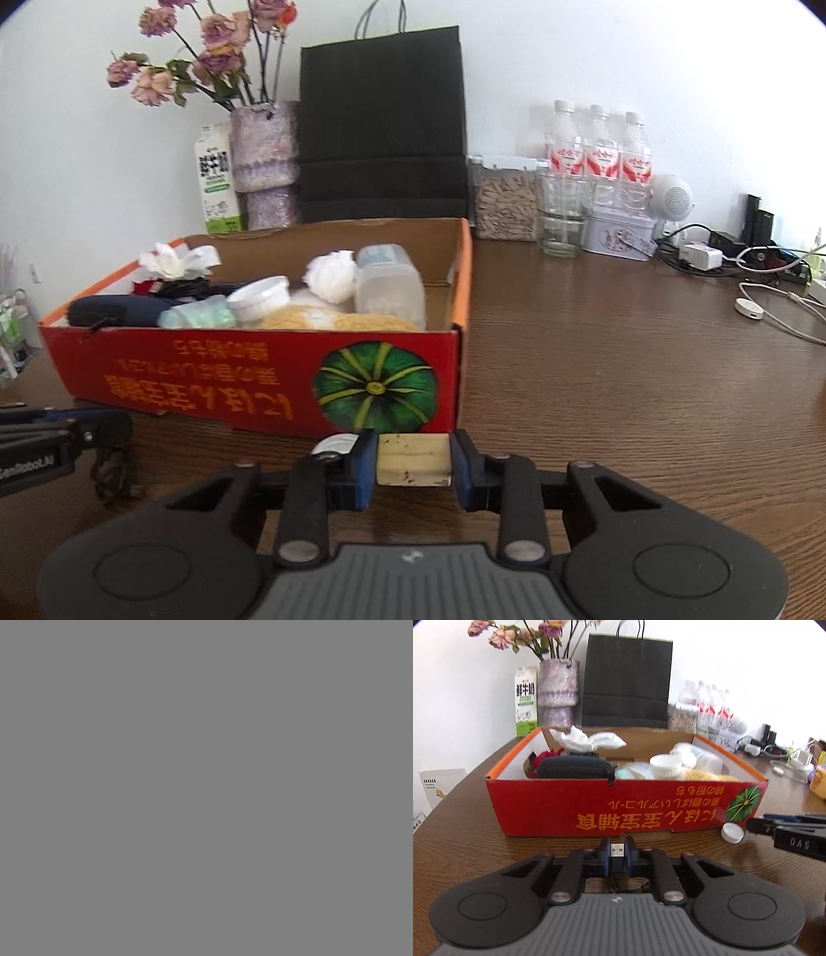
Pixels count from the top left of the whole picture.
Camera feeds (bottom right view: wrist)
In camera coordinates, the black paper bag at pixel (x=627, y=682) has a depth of 19.4 in.
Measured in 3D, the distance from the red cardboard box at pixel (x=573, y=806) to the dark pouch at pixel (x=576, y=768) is 1.3 in.
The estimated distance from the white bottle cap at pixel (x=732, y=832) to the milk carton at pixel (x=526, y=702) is 24.2 in.
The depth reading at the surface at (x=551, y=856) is 3.4 in.
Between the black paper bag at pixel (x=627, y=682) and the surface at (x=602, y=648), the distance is 5.1 in.
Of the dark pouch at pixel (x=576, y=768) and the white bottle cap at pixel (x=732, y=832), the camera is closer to the dark pouch.
